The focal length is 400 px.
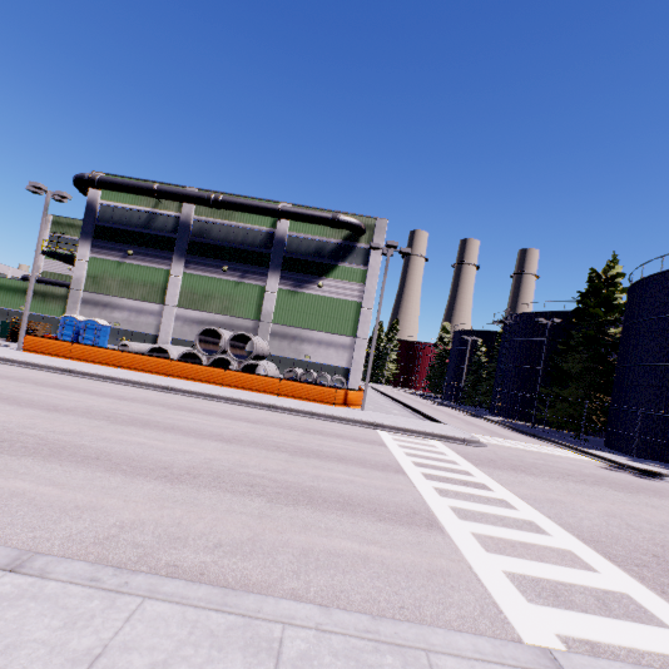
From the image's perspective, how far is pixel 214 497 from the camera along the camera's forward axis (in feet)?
21.9

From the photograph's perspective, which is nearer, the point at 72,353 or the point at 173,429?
the point at 173,429

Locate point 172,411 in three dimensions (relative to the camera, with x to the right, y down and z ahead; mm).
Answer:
(-5830, 2786, 14077)

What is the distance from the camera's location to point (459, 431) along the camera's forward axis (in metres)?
21.6

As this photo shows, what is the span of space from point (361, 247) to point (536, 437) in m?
19.5

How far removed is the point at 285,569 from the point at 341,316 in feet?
94.0

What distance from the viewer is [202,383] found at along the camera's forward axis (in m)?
23.1

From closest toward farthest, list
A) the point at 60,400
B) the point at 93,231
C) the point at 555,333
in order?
the point at 60,400 → the point at 93,231 → the point at 555,333

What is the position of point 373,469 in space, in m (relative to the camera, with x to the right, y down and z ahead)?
(1.06, 3.69, 10.77)

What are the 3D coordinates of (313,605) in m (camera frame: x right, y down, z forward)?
(-0.20, 2.59, 3.68)

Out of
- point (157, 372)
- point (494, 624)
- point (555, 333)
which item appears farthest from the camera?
point (555, 333)

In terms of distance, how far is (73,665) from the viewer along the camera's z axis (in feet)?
8.38

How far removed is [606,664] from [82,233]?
39.6m

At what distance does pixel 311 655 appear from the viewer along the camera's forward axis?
306cm

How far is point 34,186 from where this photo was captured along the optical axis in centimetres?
2337

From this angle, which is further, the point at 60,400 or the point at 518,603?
the point at 60,400

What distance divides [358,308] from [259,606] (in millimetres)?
30110

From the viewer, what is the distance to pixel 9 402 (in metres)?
11.0

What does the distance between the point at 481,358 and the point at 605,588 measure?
5922cm

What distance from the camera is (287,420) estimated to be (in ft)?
54.8

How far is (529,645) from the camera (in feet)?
12.0

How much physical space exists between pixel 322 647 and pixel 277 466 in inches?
248

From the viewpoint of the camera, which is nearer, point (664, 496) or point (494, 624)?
point (494, 624)
